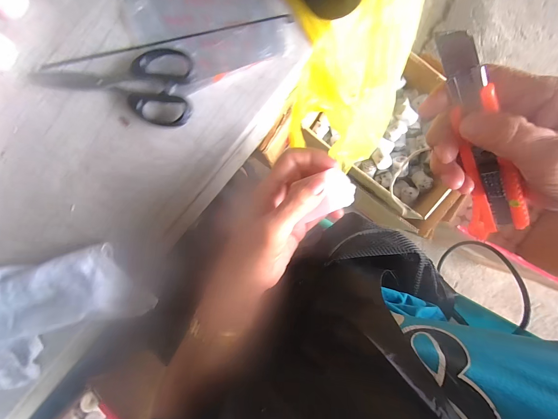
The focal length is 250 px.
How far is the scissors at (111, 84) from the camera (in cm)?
23.7
